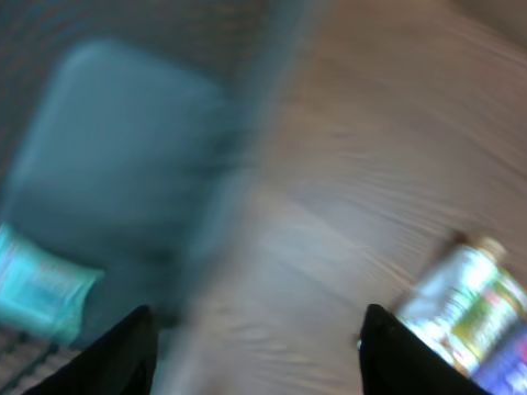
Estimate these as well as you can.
From the end effector fingertips to the green packet it is 42 centimetres.
